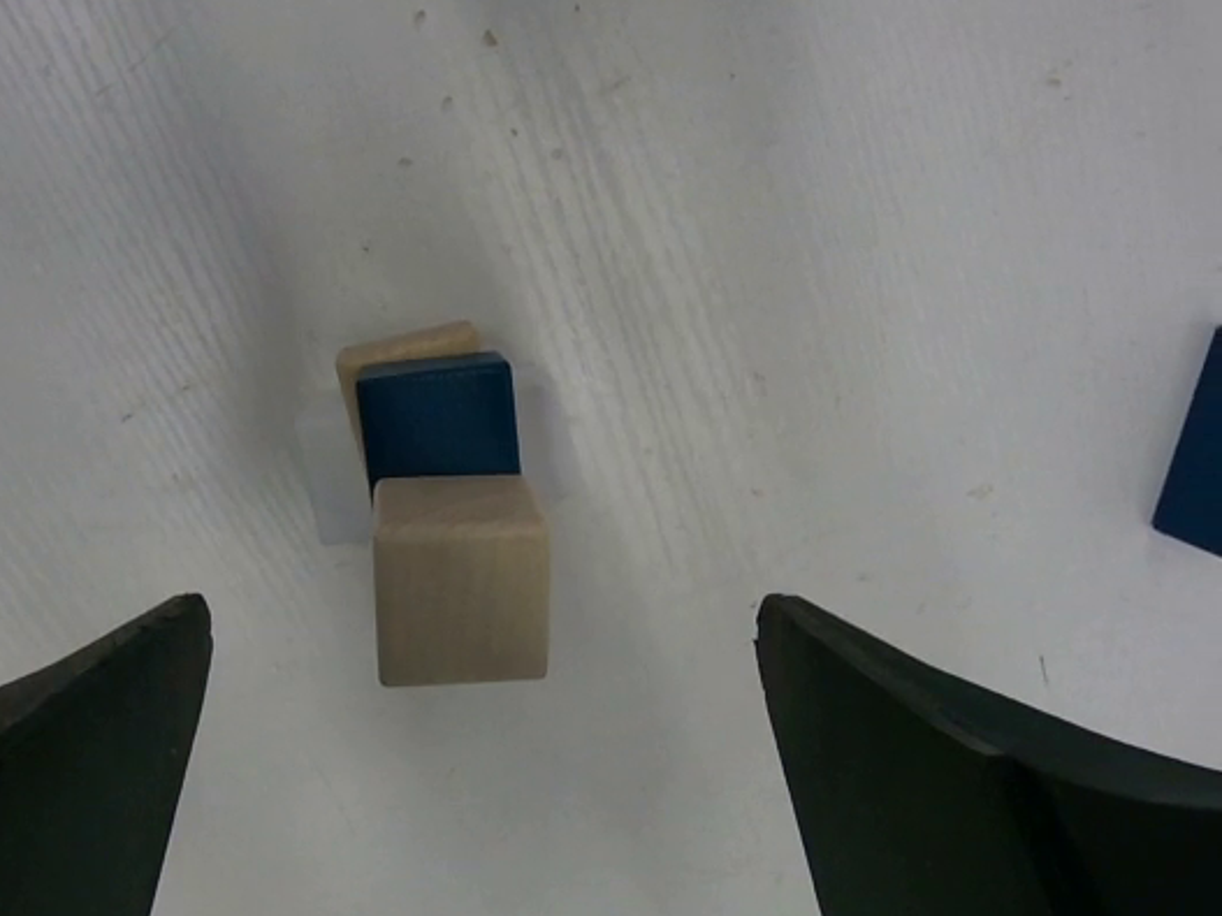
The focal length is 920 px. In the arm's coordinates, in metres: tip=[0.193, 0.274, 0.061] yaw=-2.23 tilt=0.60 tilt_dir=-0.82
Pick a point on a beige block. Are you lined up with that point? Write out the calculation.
Beige block: at (462, 557)
Going straight down, the gripper lands at: (489, 593)
Error right in the image ≈ -0.004 m
Error up in the image ≈ 0.007 m
Image right, in the arm's axes = (cos(yaw), sin(yaw)) = (cos(-2.23), sin(-2.23)) = (-0.612, -0.790)
Image up, in the arm's axes = (-sin(yaw), cos(yaw)) = (0.790, -0.612)
Move = error right · image right + error up · image up = -0.004 · (-0.612, -0.790) + 0.007 · (0.790, -0.612) = (0.008, -0.001) m
Target = tip + move = (0.193, 0.274) + (0.008, -0.001) = (0.201, 0.273) m
Length of the move = √(0.008² + (-0.001)²) = 0.008 m
Lined up (within 0.02 m)? 0.008 < 0.02, so yes
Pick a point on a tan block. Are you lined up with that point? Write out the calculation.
Tan block: at (457, 337)
Going straight down, the gripper lands at: (489, 593)
Error right in the image ≈ -0.001 m
Error up in the image ≈ 0.035 m
Image right, in the arm's axes = (cos(yaw), sin(yaw)) = (cos(-2.23), sin(-2.23)) = (-0.612, -0.790)
Image up, in the arm's axes = (-sin(yaw), cos(yaw)) = (0.790, -0.612)
Move = error right · image right + error up · image up = -0.001 · (-0.612, -0.790) + 0.035 · (0.790, -0.612) = (0.028, -0.021) m
Target = tip + move = (0.193, 0.274) + (0.028, -0.021) = (0.221, 0.253) m
Length of the move = √(0.028² + (-0.021)²) = 0.035 m
Lined up (within 0.02 m)? 0.035 ≥ 0.02, so no
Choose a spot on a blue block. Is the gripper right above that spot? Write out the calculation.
Blue block: at (437, 413)
Going straight down, the gripper lands at: (489, 593)
Error right in the image ≈ -0.007 m
Error up in the image ≈ 0.024 m
Image right, in the arm's axes = (cos(yaw), sin(yaw)) = (cos(-2.23), sin(-2.23)) = (-0.612, -0.790)
Image up, in the arm's axes = (-sin(yaw), cos(yaw)) = (0.790, -0.612)
Move = error right · image right + error up · image up = -0.007 · (-0.612, -0.790) + 0.024 · (0.790, -0.612) = (0.023, -0.009) m
Target = tip + move = (0.193, 0.274) + (0.023, -0.009) = (0.216, 0.265) m
Length of the move = √(0.023² + (-0.009)²) = 0.025 m
Lined up (within 0.02 m)? 0.025 ≥ 0.02, so no
